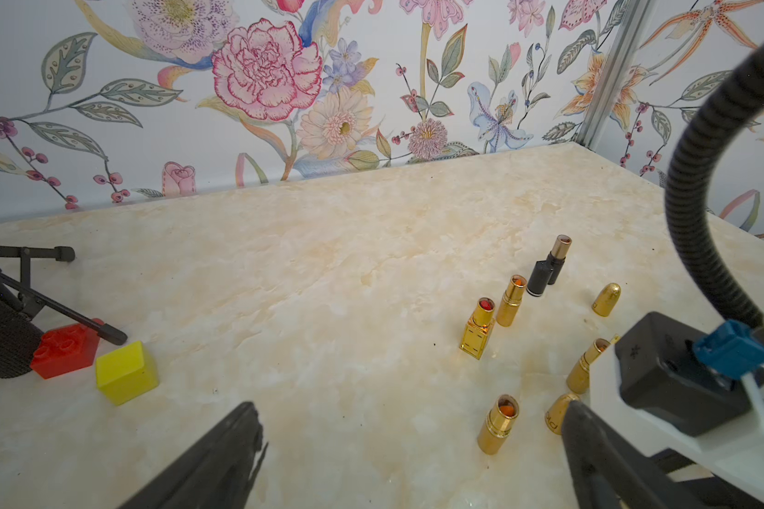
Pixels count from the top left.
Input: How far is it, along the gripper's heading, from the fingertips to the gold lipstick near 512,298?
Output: 20cm
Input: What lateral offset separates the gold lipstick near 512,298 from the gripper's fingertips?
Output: 11cm right
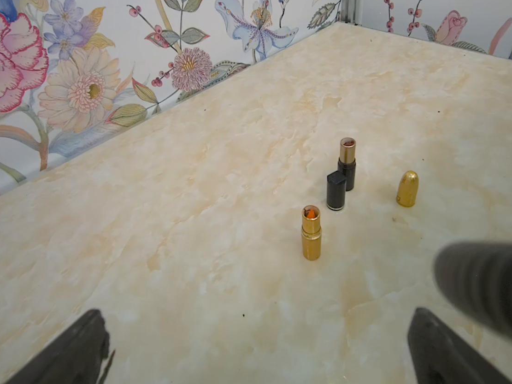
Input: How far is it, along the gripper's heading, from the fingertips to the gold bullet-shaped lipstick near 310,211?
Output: 17cm
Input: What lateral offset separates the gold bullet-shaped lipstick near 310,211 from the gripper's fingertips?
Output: 5cm right
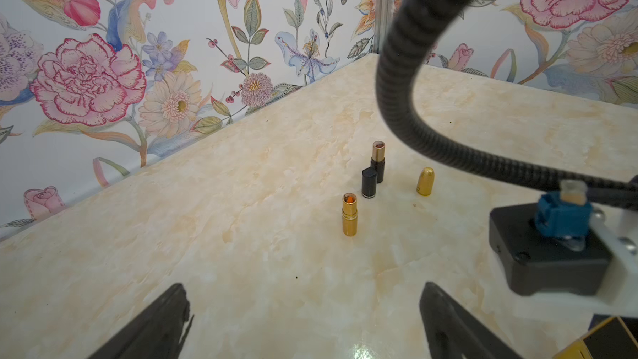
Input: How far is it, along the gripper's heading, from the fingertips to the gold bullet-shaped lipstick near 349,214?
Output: 17cm
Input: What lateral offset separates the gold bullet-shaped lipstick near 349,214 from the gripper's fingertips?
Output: 5cm right
